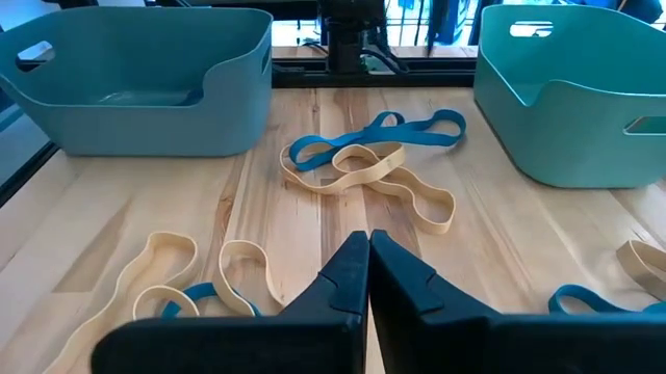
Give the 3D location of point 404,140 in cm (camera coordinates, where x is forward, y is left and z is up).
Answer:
(40.9, -7.8, 5.6)

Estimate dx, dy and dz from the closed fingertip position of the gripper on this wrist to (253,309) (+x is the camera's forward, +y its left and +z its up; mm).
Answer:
(132, 72, -69)

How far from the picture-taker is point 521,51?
502mm

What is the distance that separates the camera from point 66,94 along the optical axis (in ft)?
1.366

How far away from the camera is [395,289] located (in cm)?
7.1

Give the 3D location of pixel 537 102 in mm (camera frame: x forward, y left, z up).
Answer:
(323, -190, 81)

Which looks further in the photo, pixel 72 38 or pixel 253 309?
pixel 72 38

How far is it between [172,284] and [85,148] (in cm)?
22.4

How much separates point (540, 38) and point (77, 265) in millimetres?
626

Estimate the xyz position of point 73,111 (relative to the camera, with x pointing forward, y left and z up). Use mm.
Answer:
(332, 265, 75)

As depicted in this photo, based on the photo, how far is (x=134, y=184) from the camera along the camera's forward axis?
356 mm

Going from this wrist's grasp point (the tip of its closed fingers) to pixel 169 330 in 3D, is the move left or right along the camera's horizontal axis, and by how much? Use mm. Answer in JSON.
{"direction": "left", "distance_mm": 28}

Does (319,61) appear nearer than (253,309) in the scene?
No

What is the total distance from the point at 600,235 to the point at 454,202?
0.139 meters

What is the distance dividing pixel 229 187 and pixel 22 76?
0.255 metres

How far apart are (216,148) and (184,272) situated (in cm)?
15.8

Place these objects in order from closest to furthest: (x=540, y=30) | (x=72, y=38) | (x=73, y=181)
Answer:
(x=73, y=181)
(x=72, y=38)
(x=540, y=30)

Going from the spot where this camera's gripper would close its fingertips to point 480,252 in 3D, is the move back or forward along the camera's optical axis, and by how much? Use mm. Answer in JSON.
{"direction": "forward", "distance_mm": 188}

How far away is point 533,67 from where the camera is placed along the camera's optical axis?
1.700 feet

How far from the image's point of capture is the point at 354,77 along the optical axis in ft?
1.730

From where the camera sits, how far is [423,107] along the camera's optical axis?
0.492m

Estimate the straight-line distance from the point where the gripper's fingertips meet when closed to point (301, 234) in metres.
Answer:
0.208

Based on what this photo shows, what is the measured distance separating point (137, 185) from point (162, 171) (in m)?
0.029

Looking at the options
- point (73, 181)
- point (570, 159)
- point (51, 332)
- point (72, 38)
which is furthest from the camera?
point (72, 38)

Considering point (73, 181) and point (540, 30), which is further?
point (540, 30)

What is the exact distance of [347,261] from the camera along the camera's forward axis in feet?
0.263

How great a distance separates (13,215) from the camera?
32.0 cm
